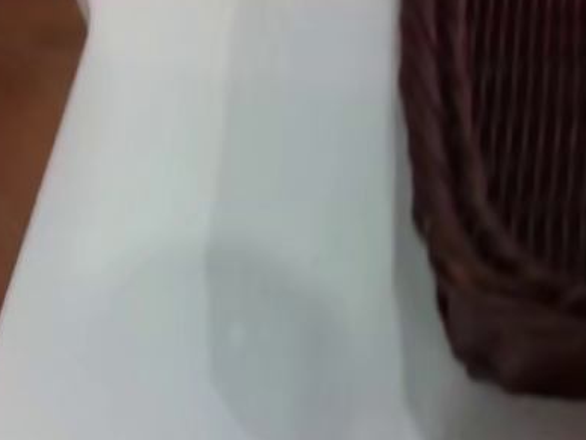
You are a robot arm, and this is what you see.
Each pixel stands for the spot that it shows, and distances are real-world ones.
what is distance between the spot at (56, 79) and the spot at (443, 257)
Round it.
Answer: 105cm
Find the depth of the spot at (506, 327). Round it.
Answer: 21cm
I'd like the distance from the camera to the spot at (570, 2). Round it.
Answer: 37cm
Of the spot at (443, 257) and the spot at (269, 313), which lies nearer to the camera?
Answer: The spot at (443, 257)
